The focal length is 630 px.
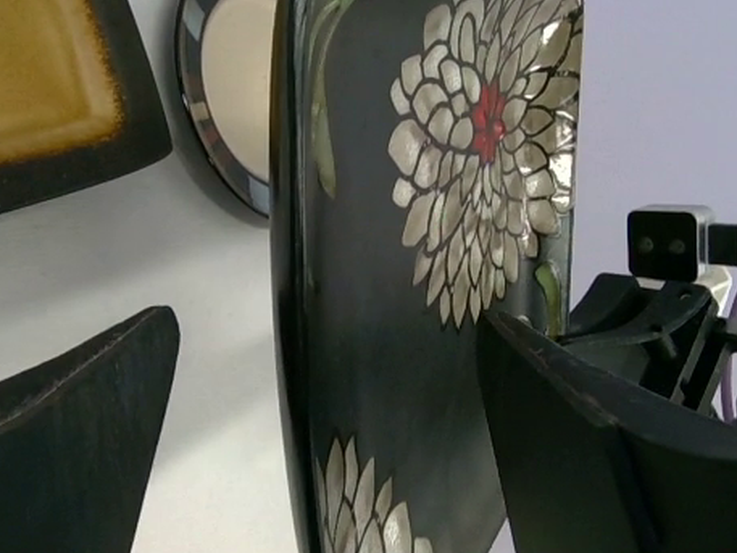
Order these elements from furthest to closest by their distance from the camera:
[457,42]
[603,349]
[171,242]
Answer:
1. [171,242]
2. [603,349]
3. [457,42]

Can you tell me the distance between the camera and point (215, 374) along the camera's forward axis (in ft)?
1.46

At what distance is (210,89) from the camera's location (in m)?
0.44

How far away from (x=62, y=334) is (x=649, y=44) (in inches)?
23.18

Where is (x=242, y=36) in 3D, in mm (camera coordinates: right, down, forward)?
(-96, -184, 471)

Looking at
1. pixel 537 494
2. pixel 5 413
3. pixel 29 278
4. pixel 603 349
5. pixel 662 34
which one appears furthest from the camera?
pixel 662 34

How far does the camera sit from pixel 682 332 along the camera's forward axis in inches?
12.16

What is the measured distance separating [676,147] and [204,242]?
1.549 feet

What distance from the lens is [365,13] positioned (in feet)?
0.42

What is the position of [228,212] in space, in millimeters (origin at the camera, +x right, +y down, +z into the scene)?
(-104, -48, 461)

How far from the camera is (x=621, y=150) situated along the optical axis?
653mm

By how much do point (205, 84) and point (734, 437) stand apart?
16.38 inches

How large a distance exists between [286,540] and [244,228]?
24.8 centimetres

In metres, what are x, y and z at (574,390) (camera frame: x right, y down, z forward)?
(0.030, 0.017, 0.094)

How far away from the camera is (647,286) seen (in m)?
0.35

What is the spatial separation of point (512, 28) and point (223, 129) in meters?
0.29

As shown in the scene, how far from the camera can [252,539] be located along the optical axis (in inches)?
18.50

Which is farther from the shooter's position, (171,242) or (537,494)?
(171,242)

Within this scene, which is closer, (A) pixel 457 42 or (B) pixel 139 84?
(A) pixel 457 42

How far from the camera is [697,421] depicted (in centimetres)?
8.3

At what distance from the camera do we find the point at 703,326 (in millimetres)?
311

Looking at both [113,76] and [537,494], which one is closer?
[537,494]

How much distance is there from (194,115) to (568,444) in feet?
1.21
